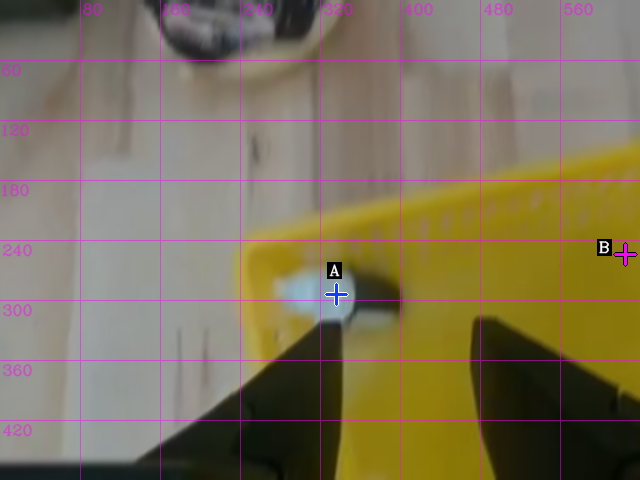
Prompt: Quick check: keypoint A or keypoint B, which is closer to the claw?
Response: Keypoint A.

